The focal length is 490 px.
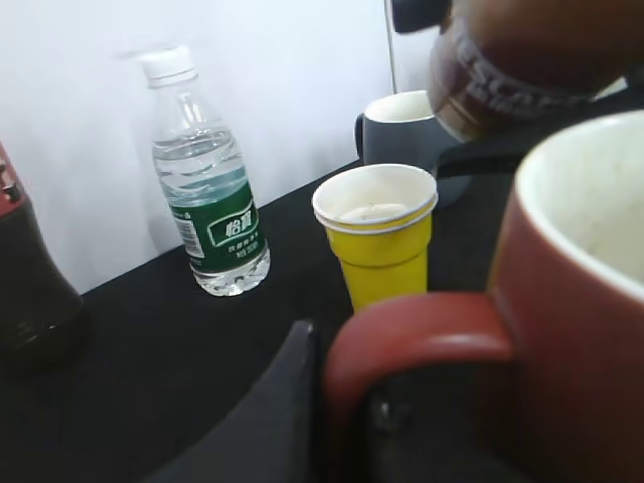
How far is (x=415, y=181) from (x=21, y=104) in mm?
283

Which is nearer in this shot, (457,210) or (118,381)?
(118,381)

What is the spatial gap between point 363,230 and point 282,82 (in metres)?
0.264

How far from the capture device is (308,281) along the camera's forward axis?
367mm

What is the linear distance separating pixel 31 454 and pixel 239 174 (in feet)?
0.670

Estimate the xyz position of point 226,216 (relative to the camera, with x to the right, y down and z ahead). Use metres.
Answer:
(-0.066, -0.005, 0.343)

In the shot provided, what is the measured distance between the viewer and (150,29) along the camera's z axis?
396 mm

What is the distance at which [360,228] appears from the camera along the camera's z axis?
0.876 ft

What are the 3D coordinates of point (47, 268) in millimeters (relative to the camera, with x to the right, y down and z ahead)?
(-177, 28, 322)

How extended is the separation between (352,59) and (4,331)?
1.302 feet

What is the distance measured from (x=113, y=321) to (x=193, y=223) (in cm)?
10.3

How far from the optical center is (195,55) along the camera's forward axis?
1.387 ft

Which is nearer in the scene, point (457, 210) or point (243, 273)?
point (243, 273)

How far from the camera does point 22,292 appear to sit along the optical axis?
0.309m

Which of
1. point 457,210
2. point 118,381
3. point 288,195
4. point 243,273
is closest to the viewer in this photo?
point 118,381

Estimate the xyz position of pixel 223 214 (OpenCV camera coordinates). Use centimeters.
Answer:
(-6.8, -0.7, 34.1)

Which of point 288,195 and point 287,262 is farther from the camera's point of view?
point 288,195

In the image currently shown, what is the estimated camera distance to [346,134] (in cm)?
54.6

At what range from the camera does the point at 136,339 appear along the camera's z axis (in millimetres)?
346

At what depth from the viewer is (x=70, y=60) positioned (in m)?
0.368

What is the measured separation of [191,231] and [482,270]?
20.3 centimetres

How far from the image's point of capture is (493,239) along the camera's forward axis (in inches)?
14.74

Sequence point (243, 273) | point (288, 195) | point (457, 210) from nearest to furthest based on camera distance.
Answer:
point (243, 273)
point (457, 210)
point (288, 195)
